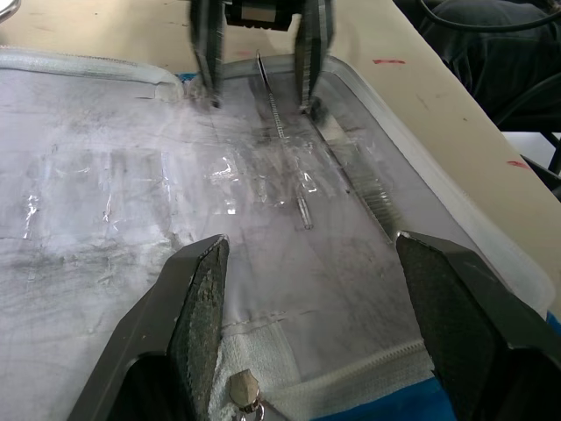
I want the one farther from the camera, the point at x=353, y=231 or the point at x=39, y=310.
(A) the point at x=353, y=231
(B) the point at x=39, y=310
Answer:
(A) the point at x=353, y=231
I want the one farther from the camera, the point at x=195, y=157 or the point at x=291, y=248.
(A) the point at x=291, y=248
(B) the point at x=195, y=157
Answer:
(B) the point at x=195, y=157
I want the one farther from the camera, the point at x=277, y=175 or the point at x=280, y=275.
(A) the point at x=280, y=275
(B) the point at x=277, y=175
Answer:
(B) the point at x=277, y=175
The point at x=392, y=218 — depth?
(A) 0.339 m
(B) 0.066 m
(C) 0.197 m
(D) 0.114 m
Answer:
(D) 0.114 m
